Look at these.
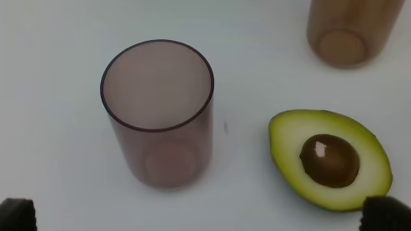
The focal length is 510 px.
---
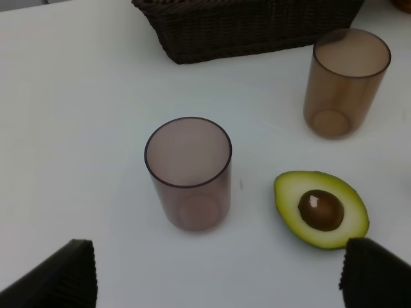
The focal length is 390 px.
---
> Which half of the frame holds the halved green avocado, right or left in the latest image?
right
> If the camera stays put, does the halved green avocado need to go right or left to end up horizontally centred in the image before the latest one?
left
